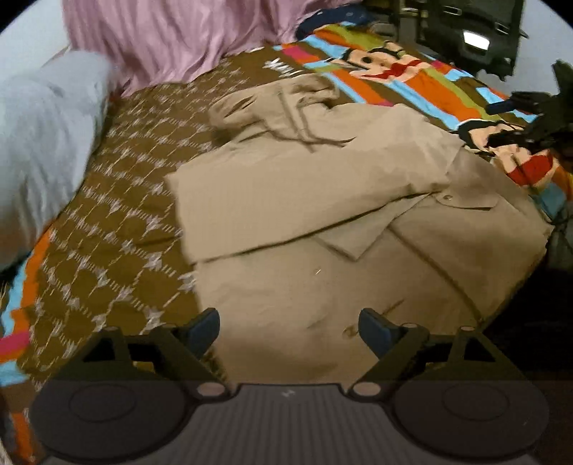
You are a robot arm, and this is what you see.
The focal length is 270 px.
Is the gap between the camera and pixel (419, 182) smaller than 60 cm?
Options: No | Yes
Yes
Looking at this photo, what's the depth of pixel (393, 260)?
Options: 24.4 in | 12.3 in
12.3 in
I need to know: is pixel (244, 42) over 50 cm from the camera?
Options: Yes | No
Yes
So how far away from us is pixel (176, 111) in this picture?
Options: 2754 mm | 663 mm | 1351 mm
663 mm
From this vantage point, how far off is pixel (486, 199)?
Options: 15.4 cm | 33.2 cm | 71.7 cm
33.2 cm
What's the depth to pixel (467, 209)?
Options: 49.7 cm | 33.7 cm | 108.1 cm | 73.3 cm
33.7 cm
